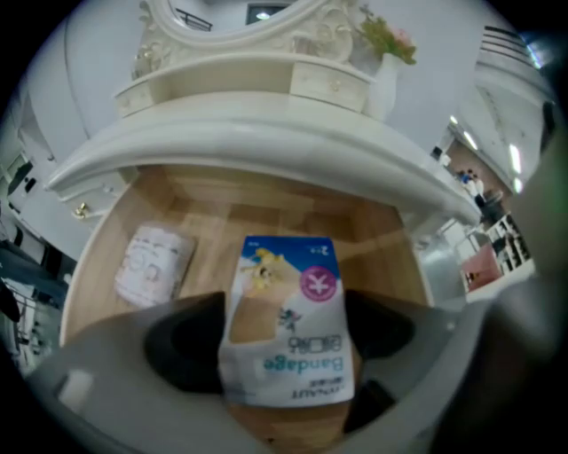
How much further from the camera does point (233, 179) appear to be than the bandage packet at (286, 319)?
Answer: About 0.083 metres further away.
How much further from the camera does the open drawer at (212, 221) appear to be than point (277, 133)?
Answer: About 0.113 metres further away.
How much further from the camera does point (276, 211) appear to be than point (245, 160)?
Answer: About 0.120 metres further away.
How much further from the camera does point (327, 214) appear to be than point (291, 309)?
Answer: About 0.118 metres further away.
